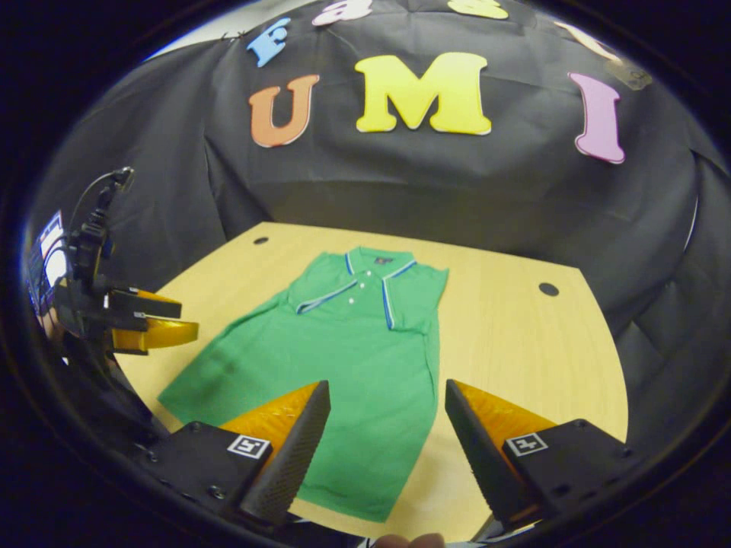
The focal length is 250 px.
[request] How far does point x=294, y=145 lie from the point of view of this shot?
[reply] 65 centimetres.
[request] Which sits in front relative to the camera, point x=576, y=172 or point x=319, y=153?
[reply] Point x=576, y=172.
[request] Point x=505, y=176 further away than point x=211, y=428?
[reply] Yes.
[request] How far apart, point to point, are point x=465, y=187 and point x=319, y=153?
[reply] 44 centimetres.
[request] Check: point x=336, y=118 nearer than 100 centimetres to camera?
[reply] Yes.
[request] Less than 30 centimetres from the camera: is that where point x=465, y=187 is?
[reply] No.
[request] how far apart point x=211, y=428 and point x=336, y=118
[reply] 76 centimetres.
